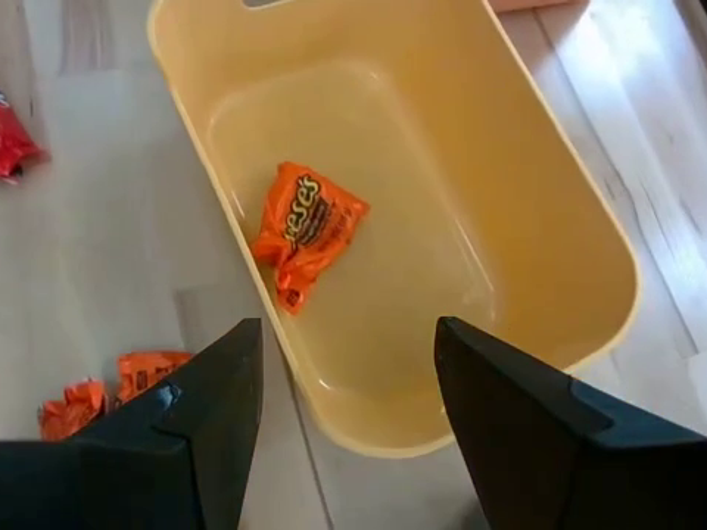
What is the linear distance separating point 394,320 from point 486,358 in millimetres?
162

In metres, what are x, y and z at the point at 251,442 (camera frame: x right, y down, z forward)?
(-0.019, 0.034, 0.090)

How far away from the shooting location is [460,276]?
262mm

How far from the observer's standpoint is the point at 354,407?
0.218 m

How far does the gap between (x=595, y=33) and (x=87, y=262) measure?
35.1cm

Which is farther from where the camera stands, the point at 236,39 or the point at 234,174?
the point at 234,174

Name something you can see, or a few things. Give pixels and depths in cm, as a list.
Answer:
- yellow bin (570,265): 22.0 cm

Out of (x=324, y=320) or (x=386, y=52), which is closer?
(x=324, y=320)

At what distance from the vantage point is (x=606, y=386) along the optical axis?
0.892ft

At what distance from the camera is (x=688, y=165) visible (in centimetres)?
32.5

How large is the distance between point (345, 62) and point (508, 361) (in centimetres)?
23.4

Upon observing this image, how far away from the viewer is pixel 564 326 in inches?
8.31

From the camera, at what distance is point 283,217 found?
231 millimetres

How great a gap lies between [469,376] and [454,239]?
0.597 ft

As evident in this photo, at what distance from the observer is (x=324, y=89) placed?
272mm

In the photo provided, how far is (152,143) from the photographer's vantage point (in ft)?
0.802

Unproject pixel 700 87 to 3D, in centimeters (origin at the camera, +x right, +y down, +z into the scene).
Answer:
(23.7, -12.2, 34.5)

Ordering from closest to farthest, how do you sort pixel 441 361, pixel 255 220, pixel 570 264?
pixel 441 361
pixel 570 264
pixel 255 220
